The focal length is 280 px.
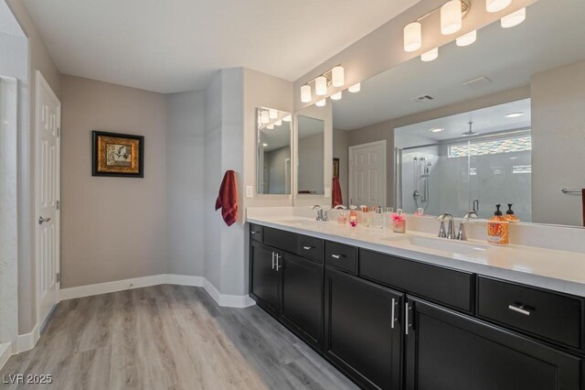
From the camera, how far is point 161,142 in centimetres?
349

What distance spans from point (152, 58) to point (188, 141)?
107cm

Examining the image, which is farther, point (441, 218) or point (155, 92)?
point (155, 92)

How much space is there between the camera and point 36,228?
84.6 inches

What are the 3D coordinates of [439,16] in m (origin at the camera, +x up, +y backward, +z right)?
(1.12, -1.75, 0.92)

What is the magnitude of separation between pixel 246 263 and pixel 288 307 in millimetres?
792

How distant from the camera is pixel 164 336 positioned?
7.30ft

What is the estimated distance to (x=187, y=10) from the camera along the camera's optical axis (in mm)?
1947

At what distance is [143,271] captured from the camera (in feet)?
11.1

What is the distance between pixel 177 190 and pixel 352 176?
7.39 feet

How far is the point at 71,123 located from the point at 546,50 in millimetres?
3957

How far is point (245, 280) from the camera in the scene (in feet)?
9.33

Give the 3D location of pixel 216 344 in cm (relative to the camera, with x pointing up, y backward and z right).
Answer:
(-112, -210, -57)

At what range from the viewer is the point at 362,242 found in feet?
5.06

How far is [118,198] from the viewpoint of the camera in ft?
10.7

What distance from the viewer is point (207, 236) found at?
3291mm

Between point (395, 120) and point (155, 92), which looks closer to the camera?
point (395, 120)

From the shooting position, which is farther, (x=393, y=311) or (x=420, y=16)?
(x=420, y=16)

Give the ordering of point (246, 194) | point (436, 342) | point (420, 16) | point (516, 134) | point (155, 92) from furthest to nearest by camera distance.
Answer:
point (155, 92) → point (246, 194) → point (420, 16) → point (516, 134) → point (436, 342)

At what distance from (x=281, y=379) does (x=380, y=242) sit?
1.05 m

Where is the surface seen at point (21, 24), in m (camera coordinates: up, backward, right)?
(1.14, -1.87, -1.81)

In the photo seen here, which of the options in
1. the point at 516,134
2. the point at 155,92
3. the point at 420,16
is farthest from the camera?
the point at 155,92

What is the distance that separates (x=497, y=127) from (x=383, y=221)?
0.94m
